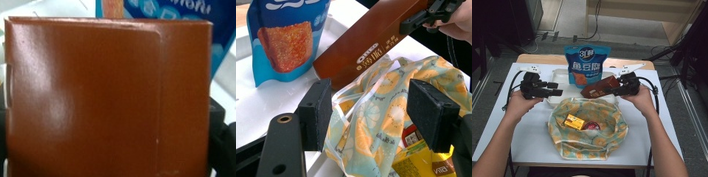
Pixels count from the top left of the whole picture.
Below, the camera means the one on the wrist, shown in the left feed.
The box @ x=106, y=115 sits 70 mm from the camera.
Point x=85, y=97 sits 69 mm from the camera.
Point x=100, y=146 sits 71 mm from the camera.
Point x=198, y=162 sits 76 mm from the camera.
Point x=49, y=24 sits 66 mm from the camera.
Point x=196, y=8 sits 167 mm from the camera.
